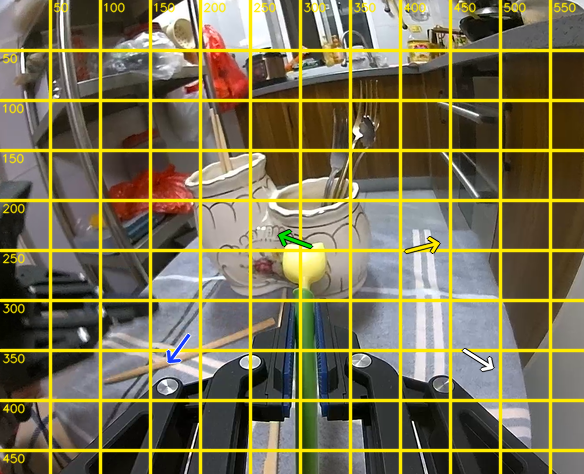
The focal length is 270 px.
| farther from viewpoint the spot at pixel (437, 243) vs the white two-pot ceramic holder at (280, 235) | The spot at pixel (437, 243). |
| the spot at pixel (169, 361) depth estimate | 9 inches. |
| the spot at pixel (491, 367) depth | 6 inches. |
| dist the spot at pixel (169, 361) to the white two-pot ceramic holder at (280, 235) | 6 inches. |
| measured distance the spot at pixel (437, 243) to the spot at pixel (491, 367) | 7 inches. |
